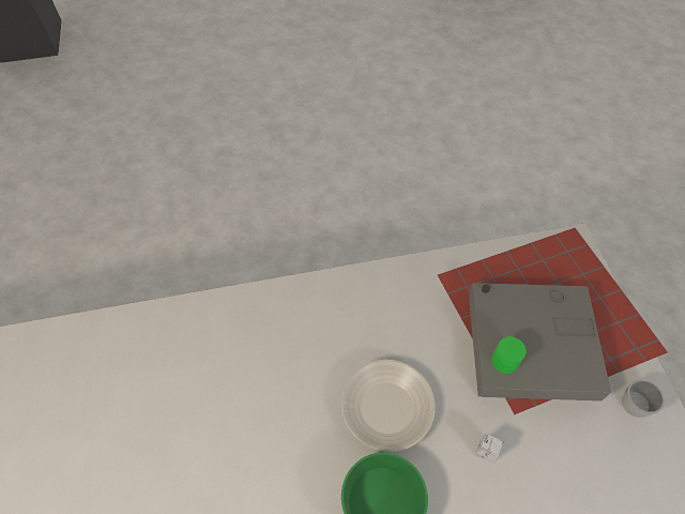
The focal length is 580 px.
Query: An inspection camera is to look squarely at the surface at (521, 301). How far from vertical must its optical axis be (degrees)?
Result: 0
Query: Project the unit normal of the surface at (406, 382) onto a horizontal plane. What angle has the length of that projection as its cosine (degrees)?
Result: 59
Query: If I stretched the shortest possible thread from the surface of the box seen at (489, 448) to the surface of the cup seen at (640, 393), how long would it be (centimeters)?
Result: 21.6
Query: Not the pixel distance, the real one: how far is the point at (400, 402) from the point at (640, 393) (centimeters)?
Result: 38.6
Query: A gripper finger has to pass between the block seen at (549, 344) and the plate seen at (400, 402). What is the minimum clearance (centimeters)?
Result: 7.5
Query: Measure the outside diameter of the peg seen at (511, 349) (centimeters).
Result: 4.2
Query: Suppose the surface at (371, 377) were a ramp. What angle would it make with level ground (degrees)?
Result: 34
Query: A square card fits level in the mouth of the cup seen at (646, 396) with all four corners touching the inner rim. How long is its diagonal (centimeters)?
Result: 4.9
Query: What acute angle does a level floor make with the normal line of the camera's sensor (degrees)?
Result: 57
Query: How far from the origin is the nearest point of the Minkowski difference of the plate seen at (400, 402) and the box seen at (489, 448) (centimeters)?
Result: 7.6
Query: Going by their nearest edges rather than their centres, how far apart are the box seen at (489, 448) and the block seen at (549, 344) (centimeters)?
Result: 7.2
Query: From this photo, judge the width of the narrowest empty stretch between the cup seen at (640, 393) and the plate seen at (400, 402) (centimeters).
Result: 29.7
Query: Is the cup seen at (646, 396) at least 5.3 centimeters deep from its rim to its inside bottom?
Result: No.
